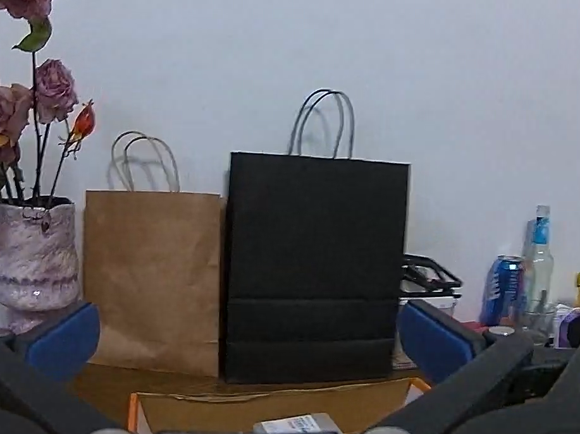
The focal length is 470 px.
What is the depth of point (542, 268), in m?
0.761
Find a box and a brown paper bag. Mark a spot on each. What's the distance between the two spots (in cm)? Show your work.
Box: pixel (353, 406), depth ≈ 49.6 cm
Brown paper bag: pixel (152, 246), depth ≈ 66.2 cm
Offset in the image plane ≈ 30.9 cm
Depth offset = 66.2 − 49.6 = 16.6 cm
Straight-line distance = √(offset in the image plane² + depth offset²) = √(30.9² + 16.6²) = 35.1 cm
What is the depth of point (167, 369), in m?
0.641
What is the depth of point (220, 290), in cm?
66.2
